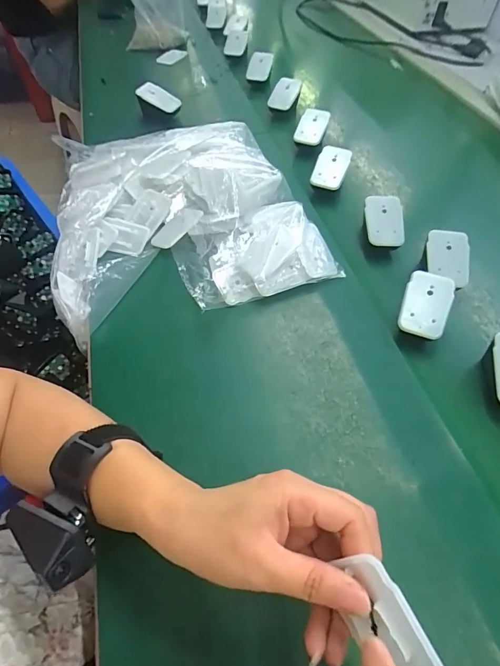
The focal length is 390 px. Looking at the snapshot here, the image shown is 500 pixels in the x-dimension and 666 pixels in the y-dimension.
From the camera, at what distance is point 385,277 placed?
454mm

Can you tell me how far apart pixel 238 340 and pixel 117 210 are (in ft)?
0.787

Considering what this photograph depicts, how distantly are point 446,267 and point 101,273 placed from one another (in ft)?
1.200

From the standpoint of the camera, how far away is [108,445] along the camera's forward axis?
0.262 meters

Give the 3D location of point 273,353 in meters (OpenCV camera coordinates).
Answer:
(0.023, 0.020, 0.382)

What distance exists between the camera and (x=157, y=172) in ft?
1.577

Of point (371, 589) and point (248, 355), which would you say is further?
point (248, 355)

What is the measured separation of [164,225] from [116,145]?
0.454ft

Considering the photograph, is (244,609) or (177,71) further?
(177,71)

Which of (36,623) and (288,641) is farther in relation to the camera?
(36,623)

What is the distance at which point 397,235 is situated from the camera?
1.474ft

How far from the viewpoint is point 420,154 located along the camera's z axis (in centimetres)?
91.4

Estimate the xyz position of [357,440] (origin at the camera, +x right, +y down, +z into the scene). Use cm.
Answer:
(9.0, 9.0, 32.8)

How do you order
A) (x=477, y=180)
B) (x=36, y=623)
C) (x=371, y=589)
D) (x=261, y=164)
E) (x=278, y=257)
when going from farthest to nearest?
(x=477, y=180), (x=261, y=164), (x=278, y=257), (x=36, y=623), (x=371, y=589)

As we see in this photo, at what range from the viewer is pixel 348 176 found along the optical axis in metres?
0.522

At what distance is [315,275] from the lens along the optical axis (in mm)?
416

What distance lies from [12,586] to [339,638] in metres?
0.271

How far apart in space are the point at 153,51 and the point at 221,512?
31.29 inches

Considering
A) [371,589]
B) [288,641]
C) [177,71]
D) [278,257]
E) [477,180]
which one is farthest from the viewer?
[477,180]

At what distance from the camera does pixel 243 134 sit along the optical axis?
1.740 ft

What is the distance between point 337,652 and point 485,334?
321 mm

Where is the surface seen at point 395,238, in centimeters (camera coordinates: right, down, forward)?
(16.8, -11.0, 44.9)

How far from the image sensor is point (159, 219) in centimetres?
47.3
